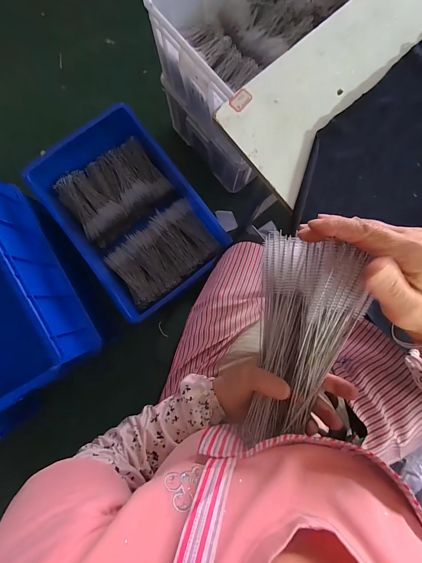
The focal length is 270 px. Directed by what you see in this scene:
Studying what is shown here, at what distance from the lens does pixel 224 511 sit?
182 mm

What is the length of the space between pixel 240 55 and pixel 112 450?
934 mm

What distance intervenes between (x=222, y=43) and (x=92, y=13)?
2.148 feet

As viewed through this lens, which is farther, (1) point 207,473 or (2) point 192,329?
(2) point 192,329

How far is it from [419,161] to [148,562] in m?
0.572

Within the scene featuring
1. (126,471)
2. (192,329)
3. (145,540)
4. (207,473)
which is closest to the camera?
(145,540)

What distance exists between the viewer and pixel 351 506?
20.2cm

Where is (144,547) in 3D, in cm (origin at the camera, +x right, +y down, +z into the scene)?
(-4.0, 16.2, 16.3)

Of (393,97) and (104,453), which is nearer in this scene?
(104,453)

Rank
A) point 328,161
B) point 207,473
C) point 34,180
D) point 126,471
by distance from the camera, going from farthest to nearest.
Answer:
point 34,180 > point 328,161 > point 126,471 > point 207,473

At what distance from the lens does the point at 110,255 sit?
94.6cm

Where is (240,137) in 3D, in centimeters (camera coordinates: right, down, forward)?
(4.5, -22.5, 41.7)

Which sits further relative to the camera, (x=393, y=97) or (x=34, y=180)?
(x=34, y=180)

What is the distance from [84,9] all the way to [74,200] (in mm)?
729

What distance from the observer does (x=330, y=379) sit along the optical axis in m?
0.285

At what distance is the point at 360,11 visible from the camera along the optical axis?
0.431m

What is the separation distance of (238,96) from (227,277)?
317 millimetres

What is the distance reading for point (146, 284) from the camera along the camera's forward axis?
941 mm

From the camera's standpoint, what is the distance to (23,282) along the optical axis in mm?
618

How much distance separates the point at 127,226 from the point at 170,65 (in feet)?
1.748

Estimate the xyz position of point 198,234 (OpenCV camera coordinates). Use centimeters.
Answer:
(-4.3, -16.4, 92.4)

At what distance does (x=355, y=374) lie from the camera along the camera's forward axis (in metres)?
0.514

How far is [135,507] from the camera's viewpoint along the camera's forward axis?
0.182 meters
